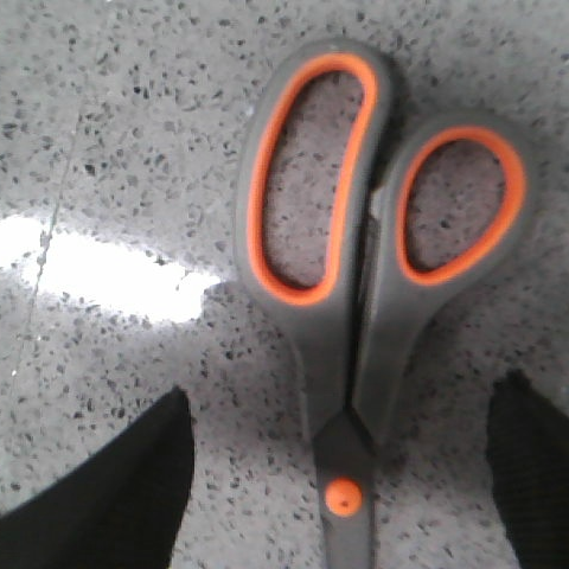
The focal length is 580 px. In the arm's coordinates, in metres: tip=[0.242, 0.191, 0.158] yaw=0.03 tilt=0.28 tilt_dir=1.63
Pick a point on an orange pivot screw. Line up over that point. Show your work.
Orange pivot screw: at (343, 497)
Spot straight below the gripper: (349, 375)
Gap right in the picture ≈ -0.002 m
Gap up in the picture ≈ -0.034 m
Picture right, in the arm's axes = (cos(yaw), sin(yaw)) = (cos(0.03), sin(0.03)) = (1.000, 0.030)
Picture up, in the arm's axes = (-sin(yaw), cos(yaw)) = (-0.030, 1.000)
Move = gap right · picture right + gap up · picture up = -0.002 · (1.000, 0.030) + (-0.034) · (-0.030, 1.000) = (-0.001, -0.034) m
Target = tip + move = (0.242, 0.191) + (-0.001, -0.034) = (0.241, 0.157) m
Length of the move = √((-0.001)² + (-0.034)²) = 0.034 m
Lined up already (within 0.02 m)? 0.034 ≥ 0.02, so no
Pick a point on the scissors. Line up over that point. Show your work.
Scissors: at (319, 344)
Spot straight below the gripper: (349, 375)
Gap right in the picture ≈ -0.008 m
Gap up in the picture ≈ 0.008 m
Picture right, in the arm's axes = (cos(yaw), sin(yaw)) = (cos(0.03), sin(0.03)) = (1.000, 0.030)
Picture up, in the arm's axes = (-sin(yaw), cos(yaw)) = (-0.030, 1.000)
Move = gap right · picture right + gap up · picture up = -0.008 · (1.000, 0.030) + 0.008 · (-0.030, 1.000) = (-0.008, 0.008) m
Target = tip + move = (0.242, 0.191) + (-0.008, 0.008) = (0.234, 0.199) m
Length of the move = √((-0.008)² + 0.008²) = 0.011 m
Lined up already (within 0.02 m)? 0.011 < 0.02, so yes
